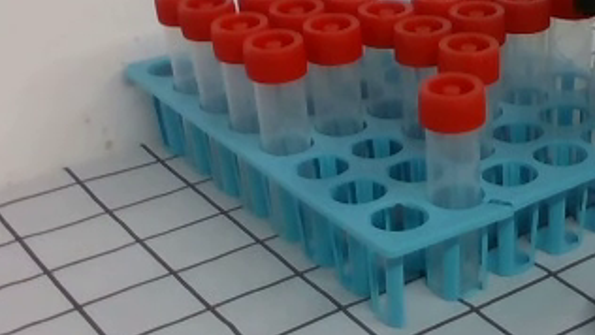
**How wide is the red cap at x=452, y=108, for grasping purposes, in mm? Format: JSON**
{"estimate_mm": 29}

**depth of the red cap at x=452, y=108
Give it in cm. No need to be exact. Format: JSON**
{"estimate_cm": 49}

